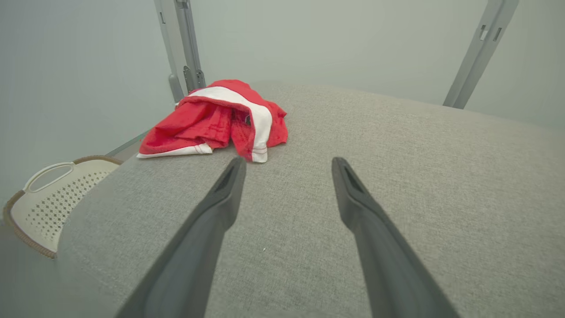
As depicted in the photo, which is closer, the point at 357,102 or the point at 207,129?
the point at 207,129

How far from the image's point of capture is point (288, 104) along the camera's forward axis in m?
0.393

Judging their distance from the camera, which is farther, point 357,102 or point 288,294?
point 357,102

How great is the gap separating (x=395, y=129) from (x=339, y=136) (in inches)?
3.66

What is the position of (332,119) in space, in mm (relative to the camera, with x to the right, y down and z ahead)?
(81, -52, 342)

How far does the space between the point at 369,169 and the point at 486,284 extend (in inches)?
5.47

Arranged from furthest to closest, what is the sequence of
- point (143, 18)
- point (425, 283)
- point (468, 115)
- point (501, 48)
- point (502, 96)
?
1. point (143, 18)
2. point (502, 96)
3. point (501, 48)
4. point (468, 115)
5. point (425, 283)

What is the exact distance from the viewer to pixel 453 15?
0.563 metres

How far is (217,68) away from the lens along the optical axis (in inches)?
36.97

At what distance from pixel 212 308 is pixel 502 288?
229mm

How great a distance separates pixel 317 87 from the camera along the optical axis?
476mm

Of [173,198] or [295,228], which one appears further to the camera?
[173,198]

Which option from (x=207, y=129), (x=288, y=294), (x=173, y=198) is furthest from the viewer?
(x=207, y=129)

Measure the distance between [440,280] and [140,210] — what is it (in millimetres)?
282

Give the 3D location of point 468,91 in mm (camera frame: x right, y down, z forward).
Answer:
(588, -194, 654)

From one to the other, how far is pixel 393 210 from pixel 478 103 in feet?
2.356

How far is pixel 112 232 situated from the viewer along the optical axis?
0.663 feet

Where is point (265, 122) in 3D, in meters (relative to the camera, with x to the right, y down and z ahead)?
(-0.020, -0.036, 0.254)

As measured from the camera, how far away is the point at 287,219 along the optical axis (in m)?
0.206

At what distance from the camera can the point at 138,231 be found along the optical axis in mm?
200

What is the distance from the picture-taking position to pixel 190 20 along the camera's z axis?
2.799 feet

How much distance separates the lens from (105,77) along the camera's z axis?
63.7cm

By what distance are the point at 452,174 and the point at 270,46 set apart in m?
0.738
